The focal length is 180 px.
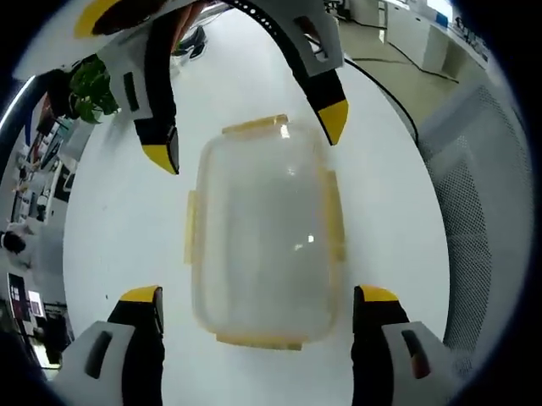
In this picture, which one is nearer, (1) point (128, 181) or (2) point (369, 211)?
(2) point (369, 211)

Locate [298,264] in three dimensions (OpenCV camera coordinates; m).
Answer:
(0.033, 0.061, 0.177)

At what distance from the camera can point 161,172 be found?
10.79 inches

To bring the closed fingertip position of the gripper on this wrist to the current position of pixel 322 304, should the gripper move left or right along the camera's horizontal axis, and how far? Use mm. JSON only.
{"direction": "right", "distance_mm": 60}

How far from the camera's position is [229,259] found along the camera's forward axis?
0.198m

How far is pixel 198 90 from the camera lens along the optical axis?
0.323m

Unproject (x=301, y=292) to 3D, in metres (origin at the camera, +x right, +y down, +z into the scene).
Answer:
(0.035, 0.089, 0.168)

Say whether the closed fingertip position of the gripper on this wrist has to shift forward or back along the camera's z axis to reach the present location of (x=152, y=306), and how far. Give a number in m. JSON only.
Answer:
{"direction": "back", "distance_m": 0.059}

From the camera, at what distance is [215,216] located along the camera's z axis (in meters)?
0.218

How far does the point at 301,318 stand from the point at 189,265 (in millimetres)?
152

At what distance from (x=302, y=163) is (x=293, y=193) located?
1.53 inches

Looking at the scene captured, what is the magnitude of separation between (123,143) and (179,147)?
0.983 feet

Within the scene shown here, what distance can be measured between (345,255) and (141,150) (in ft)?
1.437

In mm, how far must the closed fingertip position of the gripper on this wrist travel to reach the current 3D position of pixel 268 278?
62

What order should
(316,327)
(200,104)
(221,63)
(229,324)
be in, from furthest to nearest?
(221,63) > (200,104) > (229,324) > (316,327)

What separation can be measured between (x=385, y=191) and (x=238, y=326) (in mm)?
229

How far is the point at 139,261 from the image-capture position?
23.7 cm

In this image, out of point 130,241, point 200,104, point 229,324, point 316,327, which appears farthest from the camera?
point 200,104

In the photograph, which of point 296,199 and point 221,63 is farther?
point 221,63

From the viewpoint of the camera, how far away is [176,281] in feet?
0.685

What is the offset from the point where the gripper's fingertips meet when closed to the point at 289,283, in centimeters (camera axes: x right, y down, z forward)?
(2.6, 3.1, 4.9)

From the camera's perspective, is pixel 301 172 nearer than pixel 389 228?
No

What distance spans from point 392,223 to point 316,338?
0.149m

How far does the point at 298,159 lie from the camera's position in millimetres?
209

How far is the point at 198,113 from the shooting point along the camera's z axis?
29.2 centimetres

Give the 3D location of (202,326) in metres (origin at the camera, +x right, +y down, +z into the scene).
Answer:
(-0.082, 0.156, 0.182)

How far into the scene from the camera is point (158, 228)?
24.1cm
